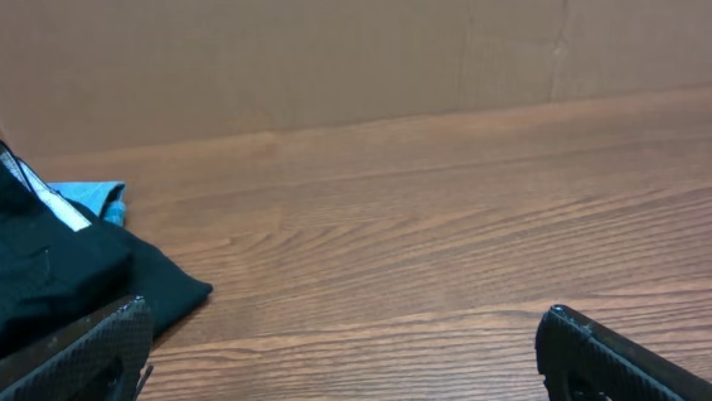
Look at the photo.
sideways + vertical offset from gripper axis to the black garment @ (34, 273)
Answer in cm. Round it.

left: 21 cm / down: 10 cm

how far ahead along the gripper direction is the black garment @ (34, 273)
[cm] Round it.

14 cm

